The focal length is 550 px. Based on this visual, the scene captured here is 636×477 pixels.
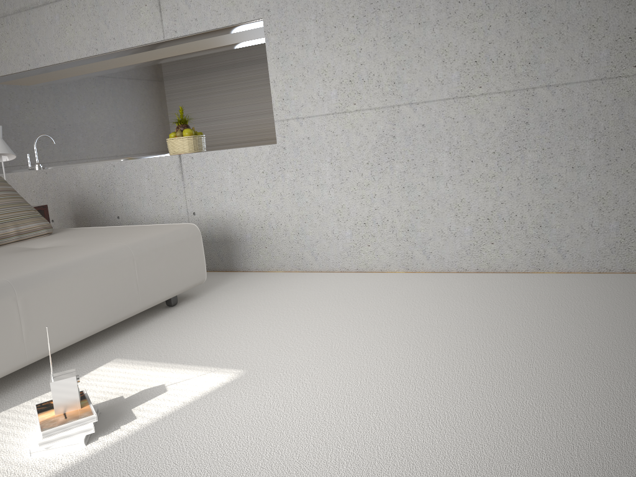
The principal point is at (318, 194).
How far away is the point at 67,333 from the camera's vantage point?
2.83 m

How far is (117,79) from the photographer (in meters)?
8.63

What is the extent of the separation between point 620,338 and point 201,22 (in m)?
3.60

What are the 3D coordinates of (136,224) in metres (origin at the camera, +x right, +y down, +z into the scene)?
(-1.64, 0.27, 4.94)

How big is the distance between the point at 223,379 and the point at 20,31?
436 cm

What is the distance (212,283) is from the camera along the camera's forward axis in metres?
4.24

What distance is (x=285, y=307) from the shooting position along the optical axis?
11.2 feet

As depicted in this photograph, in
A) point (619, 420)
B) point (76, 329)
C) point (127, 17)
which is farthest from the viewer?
point (127, 17)

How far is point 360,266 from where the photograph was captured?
4.09 m

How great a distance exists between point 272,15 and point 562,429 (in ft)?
10.9

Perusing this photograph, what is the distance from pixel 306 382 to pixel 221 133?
7.37 meters

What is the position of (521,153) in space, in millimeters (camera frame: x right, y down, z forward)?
(1306, -262, 3525)

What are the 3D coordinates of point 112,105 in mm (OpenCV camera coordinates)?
(-3189, -1383, 8505)

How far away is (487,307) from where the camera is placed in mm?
3021

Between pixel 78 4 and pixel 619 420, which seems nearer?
pixel 619 420

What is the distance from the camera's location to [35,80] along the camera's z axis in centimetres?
586

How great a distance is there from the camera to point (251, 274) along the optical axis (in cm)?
440

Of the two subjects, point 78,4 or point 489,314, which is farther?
point 78,4

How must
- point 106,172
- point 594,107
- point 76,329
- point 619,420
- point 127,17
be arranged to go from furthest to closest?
point 106,172, point 127,17, point 594,107, point 76,329, point 619,420

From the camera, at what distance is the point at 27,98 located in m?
7.18

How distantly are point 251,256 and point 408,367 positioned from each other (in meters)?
2.33

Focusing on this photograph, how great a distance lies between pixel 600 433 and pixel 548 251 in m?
1.94

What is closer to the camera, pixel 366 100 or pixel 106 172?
pixel 366 100
